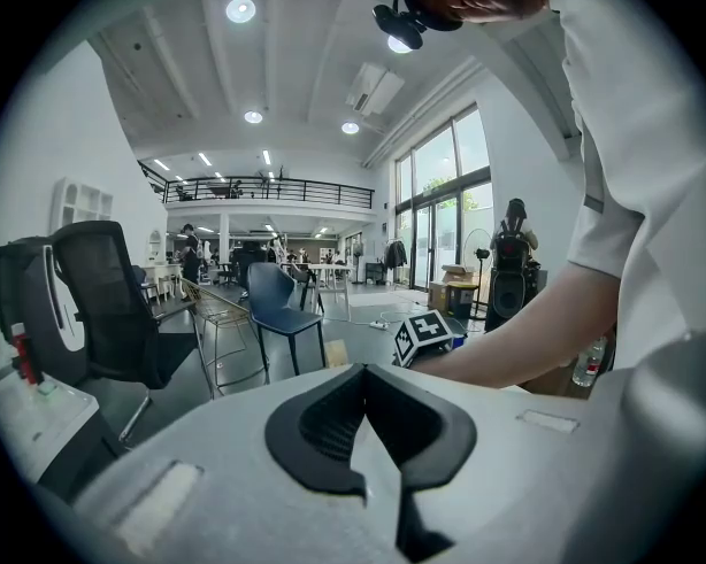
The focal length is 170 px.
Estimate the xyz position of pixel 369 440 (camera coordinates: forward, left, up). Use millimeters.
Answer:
(325, -36, -377)

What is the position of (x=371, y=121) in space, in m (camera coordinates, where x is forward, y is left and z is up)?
(4.089, -0.537, 4.901)

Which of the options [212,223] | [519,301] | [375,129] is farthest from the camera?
[212,223]

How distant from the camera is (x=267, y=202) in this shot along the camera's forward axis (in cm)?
492.9

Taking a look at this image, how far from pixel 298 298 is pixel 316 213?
3.205m

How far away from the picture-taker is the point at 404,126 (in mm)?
3687

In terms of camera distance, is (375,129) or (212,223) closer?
(375,129)

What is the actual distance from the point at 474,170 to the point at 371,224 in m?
4.171

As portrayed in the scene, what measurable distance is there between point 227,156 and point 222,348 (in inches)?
288.02

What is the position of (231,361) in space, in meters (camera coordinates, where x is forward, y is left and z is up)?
(1.247, 1.043, -0.682)

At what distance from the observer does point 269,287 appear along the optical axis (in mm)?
1300

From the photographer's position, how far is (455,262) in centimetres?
343.5

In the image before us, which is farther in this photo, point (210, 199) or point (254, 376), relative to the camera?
point (210, 199)

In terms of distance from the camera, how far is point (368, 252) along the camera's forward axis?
656.2 centimetres

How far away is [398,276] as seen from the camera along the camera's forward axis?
5599mm

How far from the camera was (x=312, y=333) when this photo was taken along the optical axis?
1965 mm

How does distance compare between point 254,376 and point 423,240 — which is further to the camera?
point 423,240

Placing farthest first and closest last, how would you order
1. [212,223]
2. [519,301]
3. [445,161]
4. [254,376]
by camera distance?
[212,223], [445,161], [519,301], [254,376]

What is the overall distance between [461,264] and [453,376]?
382.8 centimetres

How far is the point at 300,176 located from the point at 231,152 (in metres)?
2.950

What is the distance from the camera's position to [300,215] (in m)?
5.432

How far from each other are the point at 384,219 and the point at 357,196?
1.468 meters

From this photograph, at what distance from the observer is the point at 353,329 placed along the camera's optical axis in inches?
84.51
